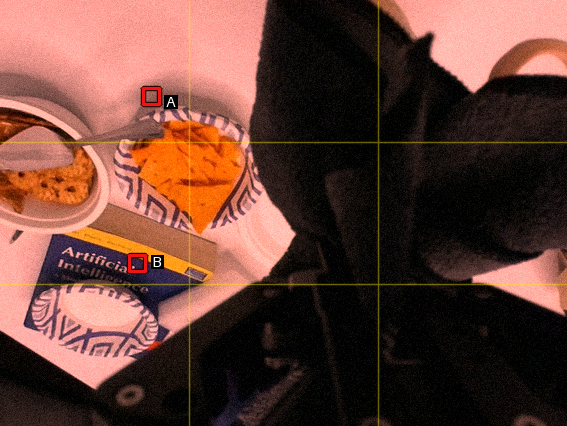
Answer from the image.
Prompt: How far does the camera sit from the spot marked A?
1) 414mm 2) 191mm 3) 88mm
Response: 1)

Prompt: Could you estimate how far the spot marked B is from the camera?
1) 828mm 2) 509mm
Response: 2)

